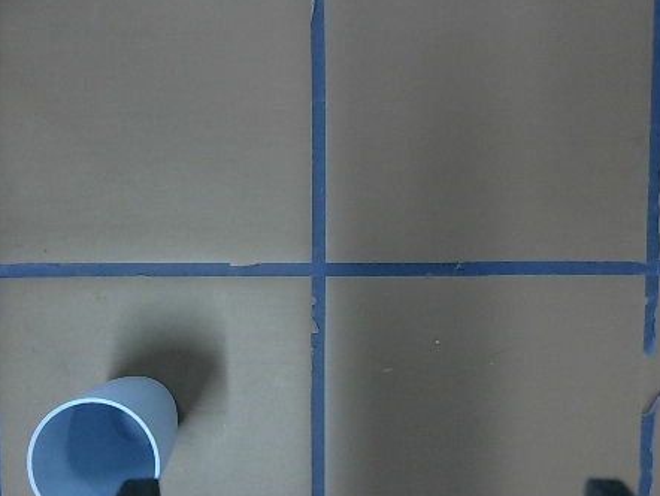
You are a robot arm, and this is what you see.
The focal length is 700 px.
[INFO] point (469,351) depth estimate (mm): 515
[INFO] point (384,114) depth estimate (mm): 499
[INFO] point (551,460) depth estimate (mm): 522
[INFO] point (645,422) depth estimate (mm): 518
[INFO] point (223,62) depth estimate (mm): 495
